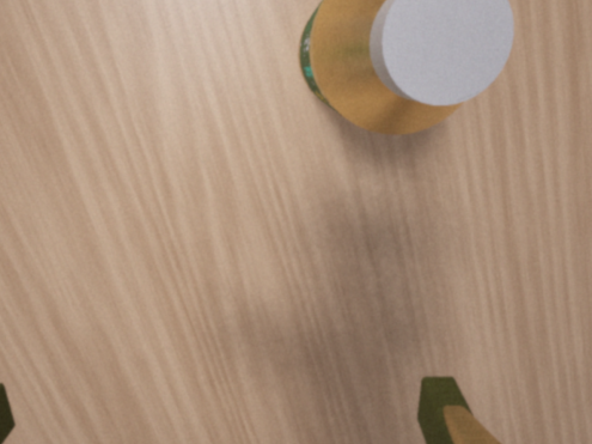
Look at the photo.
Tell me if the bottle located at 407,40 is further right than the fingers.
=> Yes.
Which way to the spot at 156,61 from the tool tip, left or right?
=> left
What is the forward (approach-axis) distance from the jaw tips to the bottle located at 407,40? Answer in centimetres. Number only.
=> 3.6
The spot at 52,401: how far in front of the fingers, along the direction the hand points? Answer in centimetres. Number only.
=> 14.0
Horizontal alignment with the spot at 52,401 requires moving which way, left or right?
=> left
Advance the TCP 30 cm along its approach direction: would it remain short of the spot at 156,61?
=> No.
